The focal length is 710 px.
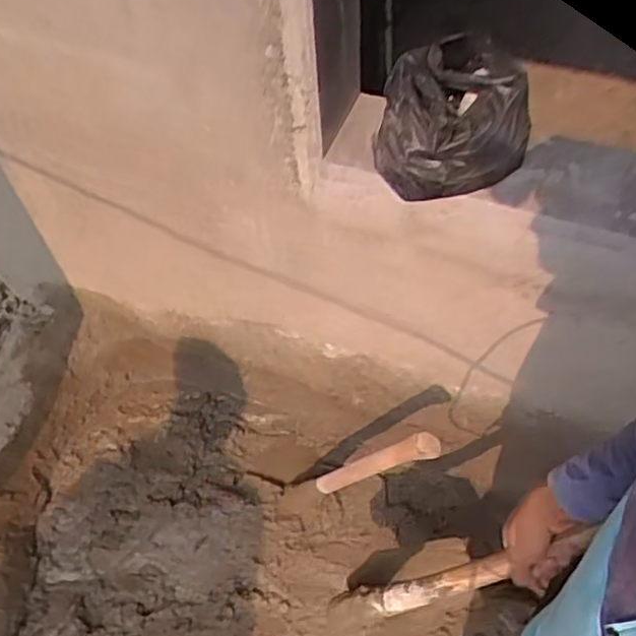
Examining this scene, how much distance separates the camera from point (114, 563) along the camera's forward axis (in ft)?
4.673

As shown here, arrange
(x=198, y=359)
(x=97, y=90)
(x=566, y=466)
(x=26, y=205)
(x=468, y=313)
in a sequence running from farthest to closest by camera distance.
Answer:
1. (x=198, y=359)
2. (x=26, y=205)
3. (x=468, y=313)
4. (x=97, y=90)
5. (x=566, y=466)

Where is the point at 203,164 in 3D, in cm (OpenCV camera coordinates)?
(-16.4, -22.1, 101.9)

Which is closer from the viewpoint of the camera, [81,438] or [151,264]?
[151,264]

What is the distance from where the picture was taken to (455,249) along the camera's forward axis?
97.2 cm

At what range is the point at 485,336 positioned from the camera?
3.664 ft

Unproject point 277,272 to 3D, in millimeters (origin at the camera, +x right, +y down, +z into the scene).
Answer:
(-68, -77, 1202)

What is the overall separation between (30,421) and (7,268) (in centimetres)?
34.8

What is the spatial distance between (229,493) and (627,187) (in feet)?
3.275

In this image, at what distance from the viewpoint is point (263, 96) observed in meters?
0.889

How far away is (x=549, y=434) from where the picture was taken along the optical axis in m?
1.218

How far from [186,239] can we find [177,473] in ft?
1.832

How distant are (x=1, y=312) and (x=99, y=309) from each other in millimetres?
488

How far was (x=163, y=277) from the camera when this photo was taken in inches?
54.43

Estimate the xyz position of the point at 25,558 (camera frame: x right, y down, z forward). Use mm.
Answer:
(-589, 484, 1403)

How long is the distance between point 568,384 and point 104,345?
1012 millimetres

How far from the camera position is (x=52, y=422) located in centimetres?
159.3

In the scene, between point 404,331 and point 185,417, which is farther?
point 185,417

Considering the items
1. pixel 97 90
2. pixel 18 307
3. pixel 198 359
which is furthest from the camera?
pixel 18 307

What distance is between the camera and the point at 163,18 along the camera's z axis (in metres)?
0.942

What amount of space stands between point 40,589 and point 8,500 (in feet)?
0.629

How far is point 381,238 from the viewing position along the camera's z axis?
1020 mm

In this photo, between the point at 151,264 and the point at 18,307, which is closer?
the point at 151,264
